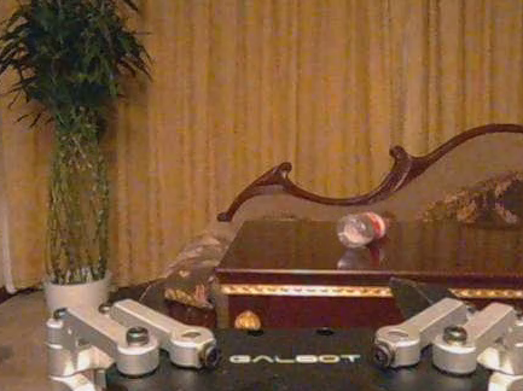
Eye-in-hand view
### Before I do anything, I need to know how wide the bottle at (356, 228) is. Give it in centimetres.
About 7cm.

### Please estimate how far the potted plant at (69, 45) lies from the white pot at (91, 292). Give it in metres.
About 1.18m.

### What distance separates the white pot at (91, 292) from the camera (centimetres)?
About 229cm.

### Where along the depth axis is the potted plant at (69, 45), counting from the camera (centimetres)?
About 218cm.

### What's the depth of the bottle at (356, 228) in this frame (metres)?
About 0.94m.

